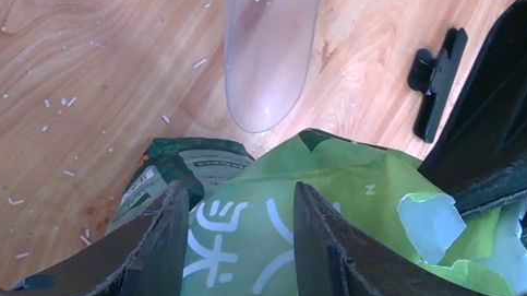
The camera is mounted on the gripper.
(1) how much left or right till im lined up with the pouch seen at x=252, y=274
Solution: 0.004 m to the right
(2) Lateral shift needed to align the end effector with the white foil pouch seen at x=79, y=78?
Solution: no white foil pouch in view
